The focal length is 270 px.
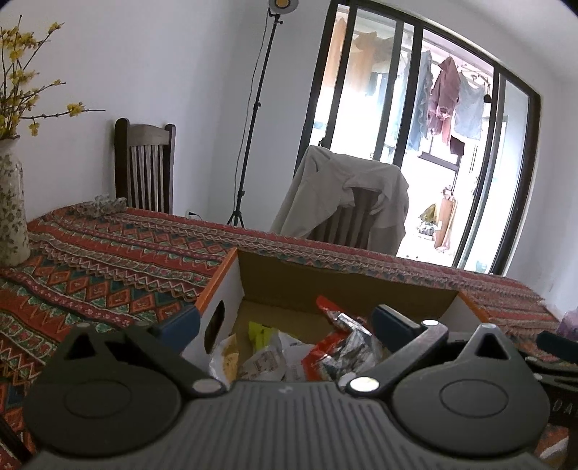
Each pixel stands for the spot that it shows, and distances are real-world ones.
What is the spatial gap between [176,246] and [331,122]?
5.530ft

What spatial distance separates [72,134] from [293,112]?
5.043ft

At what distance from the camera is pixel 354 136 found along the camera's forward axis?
6.343ft

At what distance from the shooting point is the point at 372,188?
111.9 cm

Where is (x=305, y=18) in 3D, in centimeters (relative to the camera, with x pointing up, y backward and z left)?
(163.5, -148.1, -13.8)

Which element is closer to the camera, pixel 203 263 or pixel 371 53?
pixel 203 263

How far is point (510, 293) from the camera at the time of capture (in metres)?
0.555

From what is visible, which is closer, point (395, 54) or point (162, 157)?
point (162, 157)

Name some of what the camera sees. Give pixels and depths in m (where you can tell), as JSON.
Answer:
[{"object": "beige jacket", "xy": [343, 195], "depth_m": 1.138}, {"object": "flowered vase", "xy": [13, 210]}, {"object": "open cardboard box", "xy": [325, 286], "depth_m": 0.340}, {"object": "light stand", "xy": [253, 126], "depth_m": 1.557}]

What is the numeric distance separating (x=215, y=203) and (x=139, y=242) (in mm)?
1458

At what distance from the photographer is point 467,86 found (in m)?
2.207

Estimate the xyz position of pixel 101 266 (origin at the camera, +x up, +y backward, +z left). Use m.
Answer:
(-0.039, -0.337, 0.279)

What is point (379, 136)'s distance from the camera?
6.192 feet

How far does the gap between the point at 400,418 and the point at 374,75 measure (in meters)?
2.547

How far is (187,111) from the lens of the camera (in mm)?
1144

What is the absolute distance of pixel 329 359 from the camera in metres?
0.182

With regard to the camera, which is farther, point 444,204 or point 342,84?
point 444,204

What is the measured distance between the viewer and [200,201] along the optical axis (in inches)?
66.69
